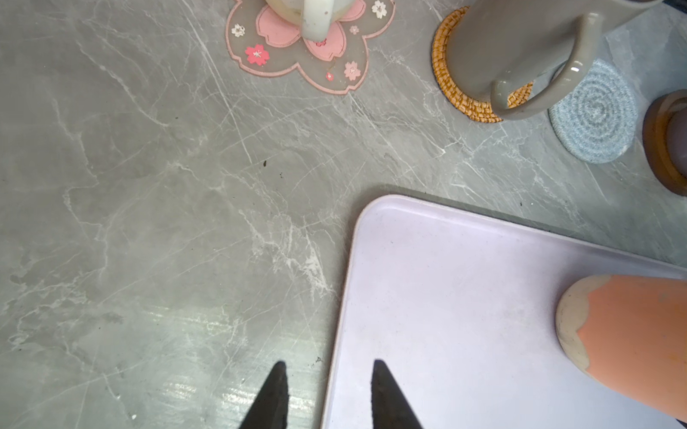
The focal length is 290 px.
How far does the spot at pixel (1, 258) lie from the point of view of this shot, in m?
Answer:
about 0.181 m
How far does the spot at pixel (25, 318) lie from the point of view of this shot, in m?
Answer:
about 0.182 m
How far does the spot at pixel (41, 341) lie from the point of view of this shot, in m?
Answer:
about 0.183 m
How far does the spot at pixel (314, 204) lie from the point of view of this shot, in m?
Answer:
about 0.234 m
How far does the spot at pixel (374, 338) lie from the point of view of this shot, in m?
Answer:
about 0.233 m
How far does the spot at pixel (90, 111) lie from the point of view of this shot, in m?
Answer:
about 0.201 m
